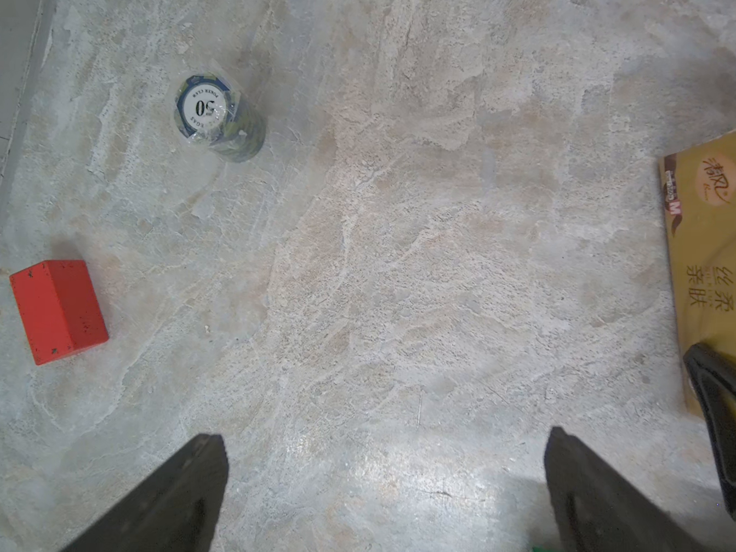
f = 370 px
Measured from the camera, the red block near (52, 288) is 23.3 centimeters away.
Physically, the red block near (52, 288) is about 5.8 centimeters in length.
